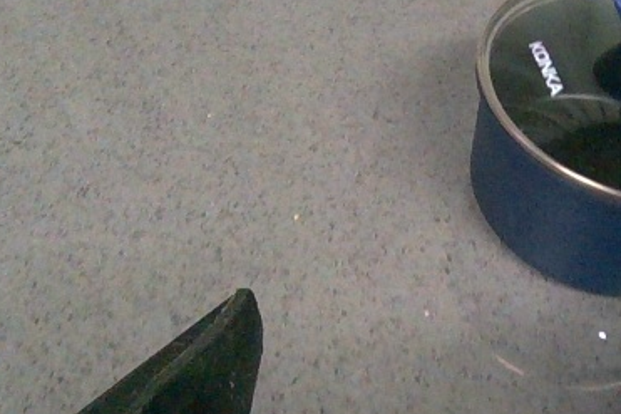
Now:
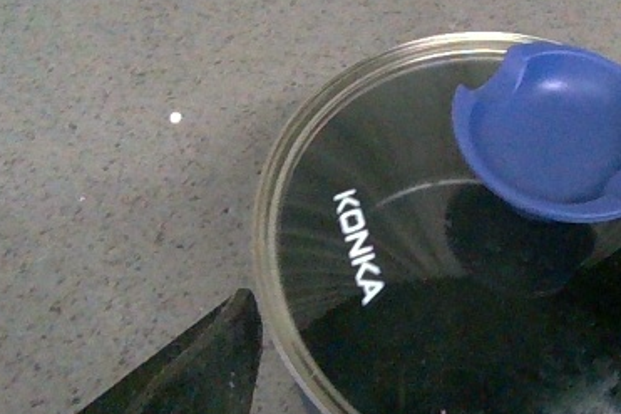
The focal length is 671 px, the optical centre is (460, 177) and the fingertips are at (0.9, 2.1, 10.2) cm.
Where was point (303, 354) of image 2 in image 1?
[512, 123]
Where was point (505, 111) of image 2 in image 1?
out of view
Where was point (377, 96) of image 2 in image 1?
[547, 8]
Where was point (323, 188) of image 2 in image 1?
[521, 41]
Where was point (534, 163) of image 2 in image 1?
out of view
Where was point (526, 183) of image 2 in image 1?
out of view
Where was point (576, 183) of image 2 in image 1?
out of view
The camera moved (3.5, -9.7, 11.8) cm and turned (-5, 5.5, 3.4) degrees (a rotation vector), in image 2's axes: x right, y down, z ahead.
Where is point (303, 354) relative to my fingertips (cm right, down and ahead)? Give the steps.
Same point in image 1: (512, 123)
Lens distortion: small
With the camera's turn undone = (512, 123) rotated by (5, -5.5, -3.4) degrees = (443, 63)
Disparity in y = 63 - 354 = -291 px
Pixels from centre = 63 - 177 = -114 px
Depth = (focal length · move down - pixels from centre · move ahead) / disparity = (671 · (-9.7) - (-114) · 11.8) / (-291) = (-6508.7 - (-1345.2)) / (-291) = -5163.5 / (-291) = 17.7 cm
Right of the camera = (x - centre x) · depth / focal length = (303 - 460) · 17.7 / 671 = -4.1 cm
Down from the camera = (y - centre y) · depth / focal length = (354 - 177) · 17.7 / 671 = 4.7 cm
From the fingertips = (right, down, depth) - fingertips = (-4.1, 4.7, 17.7) - (0.9, 2.1, 10.2) = (-5.0, 2.6, 7.5) cm
Between the fingers? no
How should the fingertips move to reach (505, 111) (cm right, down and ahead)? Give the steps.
Same point in image 1: out of view, so can't triangulate
Depth by eye ≈ 18.6 cm
Right of the camera = (x - centre x) · depth / focal length = (505 - 460) · 18.6 / 671 = 1.2 cm
Down from the camera = (y - centre y) · depth / focal length = (111 - 177) · 18.6 / 671 = -1.8 cm
From the fingertips = (right, down, depth) - fingertips = (1.2, -1.8, 18.6) - (0.9, 2.1, 10.2) = (0.3, -3.9, 8.4) cm
Between the fingers? no
